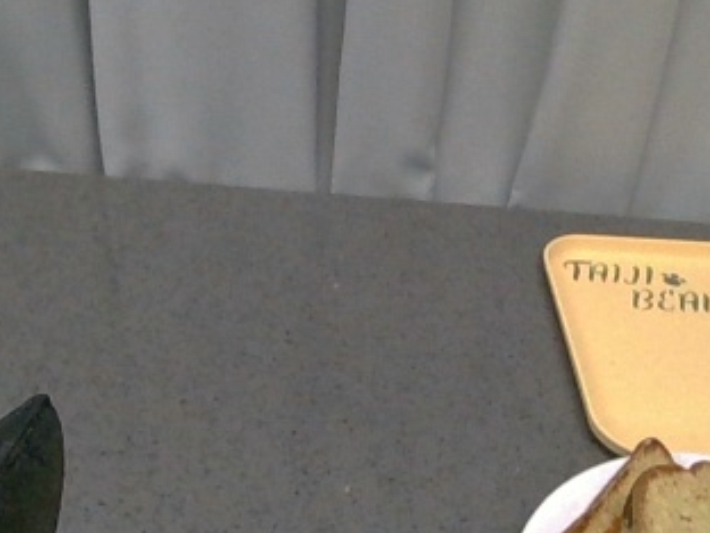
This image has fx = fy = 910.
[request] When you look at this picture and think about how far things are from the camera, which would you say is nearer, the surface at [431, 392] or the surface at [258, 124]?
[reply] The surface at [431, 392] and the surface at [258, 124] differ in depth, and the closer of them is the surface at [431, 392].
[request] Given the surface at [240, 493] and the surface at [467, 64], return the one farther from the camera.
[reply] Of the surface at [240, 493] and the surface at [467, 64], the one sitting further away is the surface at [467, 64].
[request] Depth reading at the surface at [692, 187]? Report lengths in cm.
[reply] The surface at [692, 187] lies at roughly 71.2cm from the camera.
